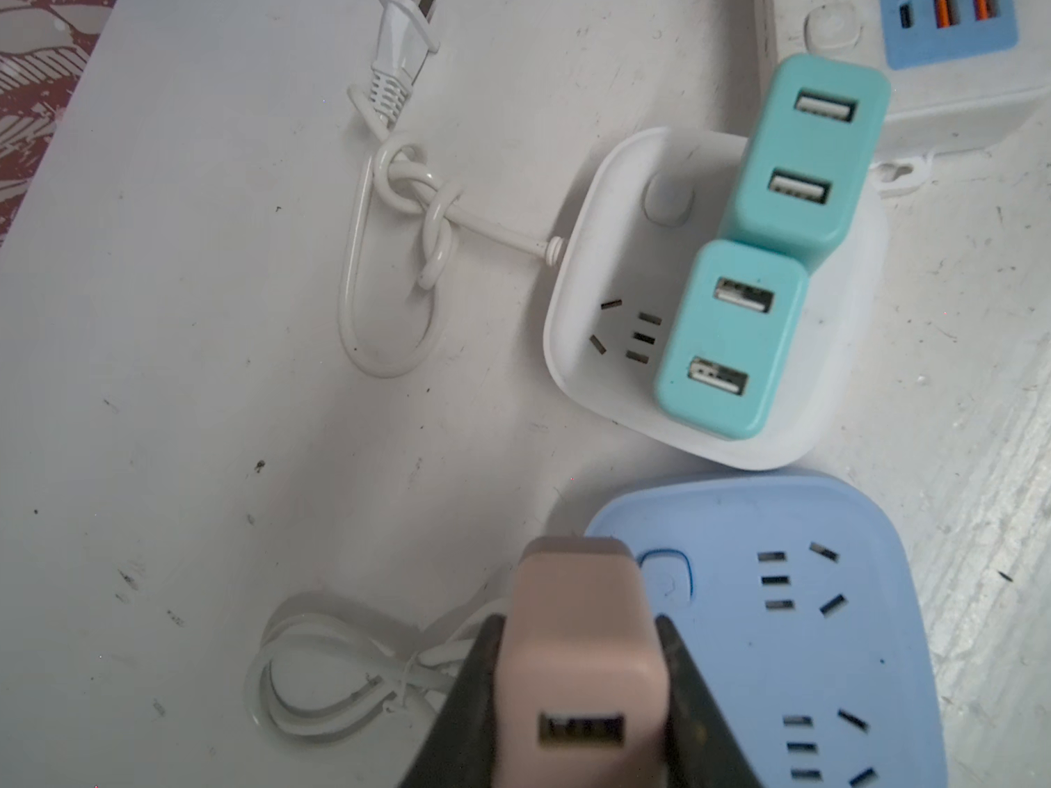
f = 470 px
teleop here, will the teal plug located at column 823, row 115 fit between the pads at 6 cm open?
Yes
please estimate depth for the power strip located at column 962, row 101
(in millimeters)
Close to 139 mm.
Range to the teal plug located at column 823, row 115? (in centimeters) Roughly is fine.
Roughly 10 cm from the viewpoint.
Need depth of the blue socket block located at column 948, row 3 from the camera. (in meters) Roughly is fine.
Looks like 0.14 m.
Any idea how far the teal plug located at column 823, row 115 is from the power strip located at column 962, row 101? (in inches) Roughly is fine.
Roughly 3 in.
